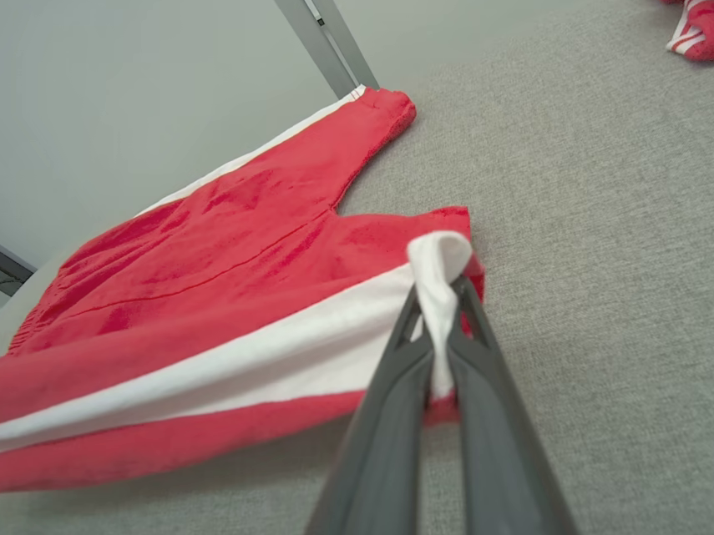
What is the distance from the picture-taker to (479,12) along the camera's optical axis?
592mm

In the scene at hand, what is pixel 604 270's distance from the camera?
14.6 centimetres

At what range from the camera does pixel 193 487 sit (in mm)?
199

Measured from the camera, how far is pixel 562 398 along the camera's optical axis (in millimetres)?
131

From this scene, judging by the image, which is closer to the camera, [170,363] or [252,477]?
[170,363]

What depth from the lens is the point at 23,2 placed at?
27.39 inches

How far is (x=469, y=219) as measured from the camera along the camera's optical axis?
184mm

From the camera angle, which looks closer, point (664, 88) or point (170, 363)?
point (170, 363)

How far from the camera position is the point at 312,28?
657 millimetres

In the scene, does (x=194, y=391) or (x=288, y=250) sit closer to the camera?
(x=194, y=391)

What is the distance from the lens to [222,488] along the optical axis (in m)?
0.190

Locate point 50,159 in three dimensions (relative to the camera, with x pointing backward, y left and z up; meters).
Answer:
(-0.931, 0.621, 0.222)

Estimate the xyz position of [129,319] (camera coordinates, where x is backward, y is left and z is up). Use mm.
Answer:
(-277, 137, -32)

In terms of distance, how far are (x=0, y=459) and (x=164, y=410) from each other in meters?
0.085

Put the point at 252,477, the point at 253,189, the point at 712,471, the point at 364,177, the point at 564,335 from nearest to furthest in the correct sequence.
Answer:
the point at 712,471 → the point at 564,335 → the point at 252,477 → the point at 364,177 → the point at 253,189

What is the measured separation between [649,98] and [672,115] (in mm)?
20

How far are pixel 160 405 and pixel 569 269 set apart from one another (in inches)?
6.02

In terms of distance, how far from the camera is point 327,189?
0.282 metres

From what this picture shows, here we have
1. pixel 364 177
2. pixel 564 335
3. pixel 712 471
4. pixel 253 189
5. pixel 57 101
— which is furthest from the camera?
pixel 57 101

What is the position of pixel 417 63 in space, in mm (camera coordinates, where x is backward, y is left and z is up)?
(-665, -100, 338)

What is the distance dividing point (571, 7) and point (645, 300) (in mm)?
301

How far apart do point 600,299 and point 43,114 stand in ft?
3.364

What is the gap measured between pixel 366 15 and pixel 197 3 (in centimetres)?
26.0
